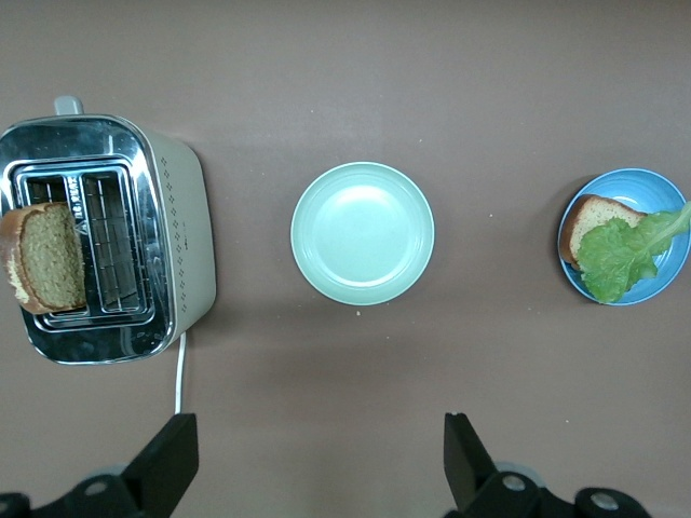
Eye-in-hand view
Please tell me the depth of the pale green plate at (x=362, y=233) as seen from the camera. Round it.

around 59 cm

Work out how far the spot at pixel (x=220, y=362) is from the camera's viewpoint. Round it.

around 62 cm

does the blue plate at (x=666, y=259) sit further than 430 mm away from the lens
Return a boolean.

true

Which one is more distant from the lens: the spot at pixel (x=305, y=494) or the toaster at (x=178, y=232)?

the spot at pixel (x=305, y=494)

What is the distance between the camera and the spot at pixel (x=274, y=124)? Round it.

around 57 cm

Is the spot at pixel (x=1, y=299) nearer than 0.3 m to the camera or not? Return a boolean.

false

